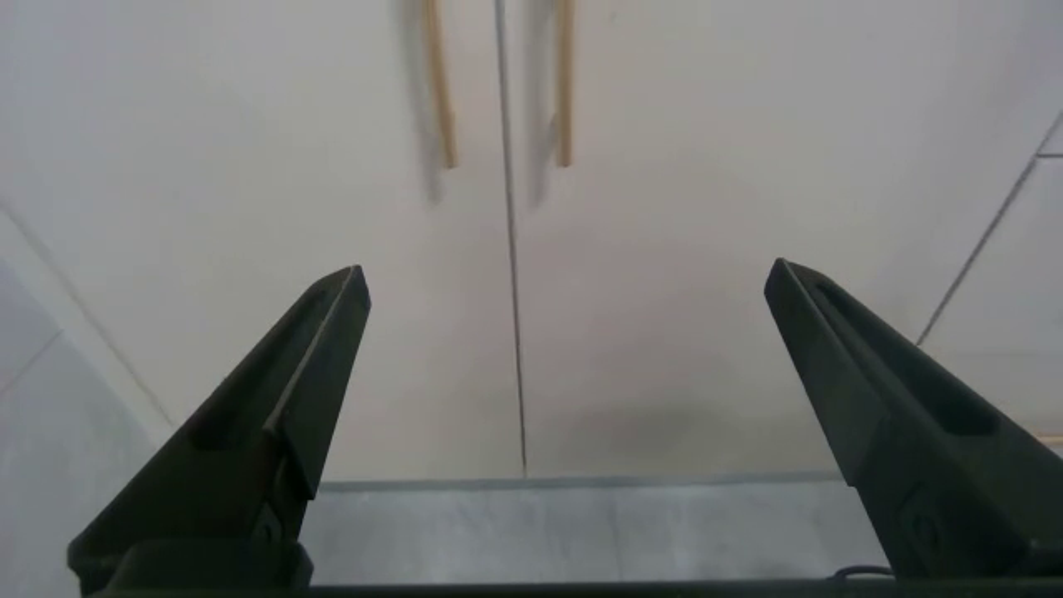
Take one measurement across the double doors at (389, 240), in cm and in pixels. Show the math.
Physical size: about 78.3 cm
Opposite edges: (37, 240), (977, 240)
Size in the image = 977 - 37 = 940 px
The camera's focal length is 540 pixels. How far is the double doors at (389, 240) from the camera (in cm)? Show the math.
Depth = focal length * physical size / size in the image = 540 * 78.3 / 940 = 45.0 cm
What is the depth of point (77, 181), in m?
0.409
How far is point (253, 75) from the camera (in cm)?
35.3
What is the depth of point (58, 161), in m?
0.399
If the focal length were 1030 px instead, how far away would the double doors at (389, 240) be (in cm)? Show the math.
Depth = focal length * physical size / size in the image = 1030 * 78.3 / 940 = 85.8 cm
